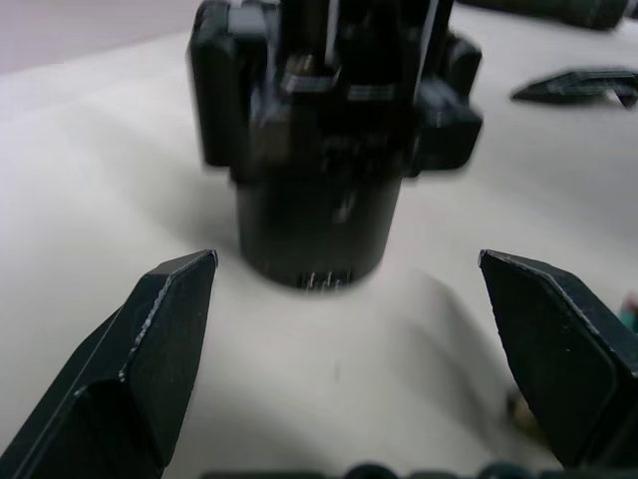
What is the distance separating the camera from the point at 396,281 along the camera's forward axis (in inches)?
4.89

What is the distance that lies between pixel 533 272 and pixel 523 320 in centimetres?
1.0

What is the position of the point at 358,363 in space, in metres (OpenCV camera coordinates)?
(0.010, 0.033, 0.103)

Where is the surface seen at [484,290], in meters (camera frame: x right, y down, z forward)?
(0.052, 0.017, 0.123)

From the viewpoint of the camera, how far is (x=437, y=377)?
10.1 cm

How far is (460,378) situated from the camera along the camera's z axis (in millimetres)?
101

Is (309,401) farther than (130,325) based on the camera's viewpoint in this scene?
Yes

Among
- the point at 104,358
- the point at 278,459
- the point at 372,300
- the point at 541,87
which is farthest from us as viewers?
the point at 541,87

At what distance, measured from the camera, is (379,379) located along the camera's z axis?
0.100 meters

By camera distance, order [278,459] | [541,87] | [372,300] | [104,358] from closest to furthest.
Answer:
[104,358]
[278,459]
[372,300]
[541,87]

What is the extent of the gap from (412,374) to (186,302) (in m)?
0.060

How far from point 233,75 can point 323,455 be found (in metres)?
0.083

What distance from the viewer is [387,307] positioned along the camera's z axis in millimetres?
117

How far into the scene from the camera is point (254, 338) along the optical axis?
4.20 inches

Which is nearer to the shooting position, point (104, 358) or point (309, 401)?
point (104, 358)

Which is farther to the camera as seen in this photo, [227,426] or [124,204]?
[124,204]

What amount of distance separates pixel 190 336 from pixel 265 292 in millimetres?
40

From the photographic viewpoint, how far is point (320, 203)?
0.097 metres

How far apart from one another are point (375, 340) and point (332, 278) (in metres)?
0.022

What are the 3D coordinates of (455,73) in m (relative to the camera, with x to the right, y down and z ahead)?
(0.030, -0.037, 0.087)

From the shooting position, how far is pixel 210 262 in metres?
0.095

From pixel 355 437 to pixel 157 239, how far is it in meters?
0.090

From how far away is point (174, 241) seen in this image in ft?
0.437
